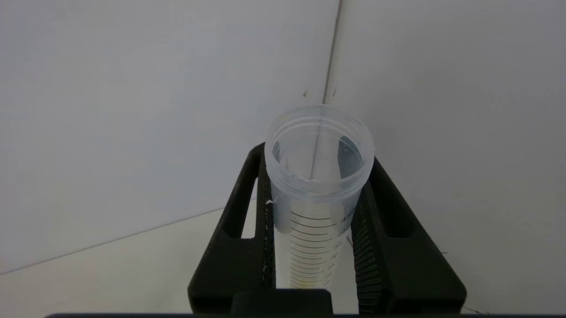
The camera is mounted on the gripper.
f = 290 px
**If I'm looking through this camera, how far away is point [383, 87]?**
7.0 in

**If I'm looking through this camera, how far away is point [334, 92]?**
9.2 in

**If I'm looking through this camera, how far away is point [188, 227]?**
11.2 in

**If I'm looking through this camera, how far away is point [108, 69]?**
6.3 in

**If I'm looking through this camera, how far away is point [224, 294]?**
2.6 in

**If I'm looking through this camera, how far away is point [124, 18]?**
5.8 in

